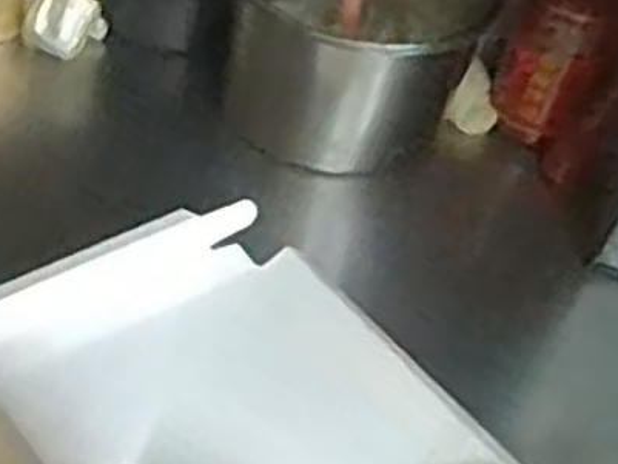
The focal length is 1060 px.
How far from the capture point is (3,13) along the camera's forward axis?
82.4cm

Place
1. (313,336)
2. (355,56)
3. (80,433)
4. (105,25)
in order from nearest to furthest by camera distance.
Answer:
1. (80,433)
2. (313,336)
3. (355,56)
4. (105,25)

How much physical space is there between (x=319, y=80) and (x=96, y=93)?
20.9cm

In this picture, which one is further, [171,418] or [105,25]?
[105,25]

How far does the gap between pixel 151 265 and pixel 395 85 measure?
0.230 meters

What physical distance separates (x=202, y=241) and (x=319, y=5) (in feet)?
0.861

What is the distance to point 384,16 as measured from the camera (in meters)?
0.871

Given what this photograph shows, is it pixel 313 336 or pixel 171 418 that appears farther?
pixel 313 336

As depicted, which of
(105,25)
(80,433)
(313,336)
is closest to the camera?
(80,433)

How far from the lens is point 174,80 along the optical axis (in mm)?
902

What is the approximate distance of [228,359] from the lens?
67.5 cm

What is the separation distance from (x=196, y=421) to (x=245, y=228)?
0.153m

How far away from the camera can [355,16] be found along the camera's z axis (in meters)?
0.840

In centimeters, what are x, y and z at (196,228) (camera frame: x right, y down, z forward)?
(-7.7, -0.2, 71.9)

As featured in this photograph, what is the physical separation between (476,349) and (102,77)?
0.383 meters

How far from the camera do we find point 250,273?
0.721m

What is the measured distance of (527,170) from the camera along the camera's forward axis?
34.92 inches

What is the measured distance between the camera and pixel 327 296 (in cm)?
72.3

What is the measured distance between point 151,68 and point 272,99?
0.132 meters

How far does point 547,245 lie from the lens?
0.884 metres

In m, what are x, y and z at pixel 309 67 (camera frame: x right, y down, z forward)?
(-0.002, -0.121, 0.797)

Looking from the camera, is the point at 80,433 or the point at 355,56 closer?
the point at 80,433

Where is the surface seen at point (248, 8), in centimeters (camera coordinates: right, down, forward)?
(-4.5, -16.4, 78.7)
